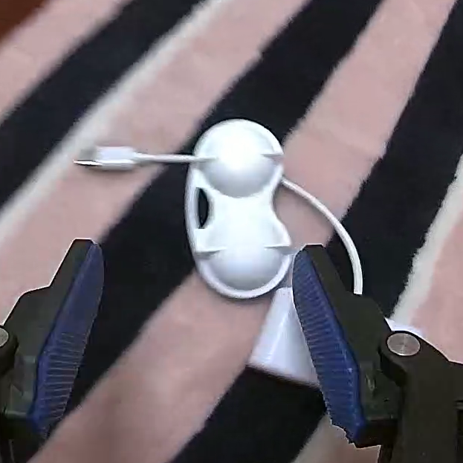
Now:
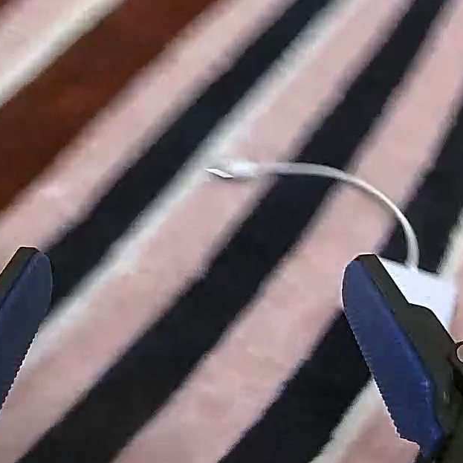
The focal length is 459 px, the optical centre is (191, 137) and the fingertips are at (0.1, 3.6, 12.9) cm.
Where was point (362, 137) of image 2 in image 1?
[299, 116]
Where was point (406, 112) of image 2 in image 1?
[357, 86]
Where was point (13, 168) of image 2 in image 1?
out of view
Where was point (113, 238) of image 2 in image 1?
out of view
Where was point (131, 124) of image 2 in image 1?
out of view
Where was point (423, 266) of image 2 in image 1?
[371, 295]
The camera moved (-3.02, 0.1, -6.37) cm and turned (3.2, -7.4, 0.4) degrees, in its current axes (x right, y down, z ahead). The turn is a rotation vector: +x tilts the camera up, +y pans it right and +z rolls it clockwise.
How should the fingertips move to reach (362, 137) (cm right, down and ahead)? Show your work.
Same point in image 1: (299, 116)
Lens distortion: small
Corrected for the turn = (299, 116) rotated by (-3.2, 7.4, -0.4) degrees = (364, 140)
Disparity in y = 140 − 137 = 3 px, too small to triangulate
Depth ≈ 23.7 cm
Right of the camera ≈ 9.3 cm
Down from the camera ≈ 0.0 cm
Offset = (right, down, depth) − fingertips = (9.3, 0.0, 23.7) − (0.1, 3.6, 12.9) = (9.2, -3.6, 10.8) cm
Between the fingers? no
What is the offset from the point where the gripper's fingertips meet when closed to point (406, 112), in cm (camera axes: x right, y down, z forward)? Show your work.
Same point in image 1: (357, 86)
Lens distortion: too large to triangulate
Depth ≈ 24.0 cm
Right of the camera ≈ 12.2 cm
Down from the camera ≈ -1.4 cm
Offset = (right, down, depth) − fingertips = (12.2, -1.4, 24.0) − (0.1, 3.6, 12.9) = (12.1, -5.0, 11.1) cm
Between the fingers? no
